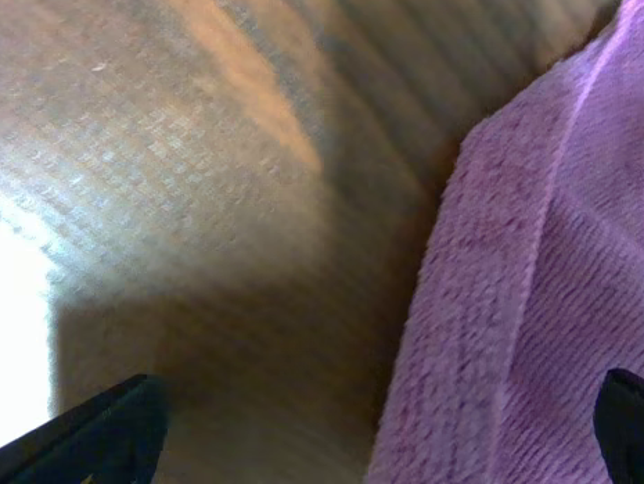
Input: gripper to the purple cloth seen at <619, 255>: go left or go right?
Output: Hmm, right.
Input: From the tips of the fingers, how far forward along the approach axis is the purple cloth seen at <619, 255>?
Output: 4.4 cm more.
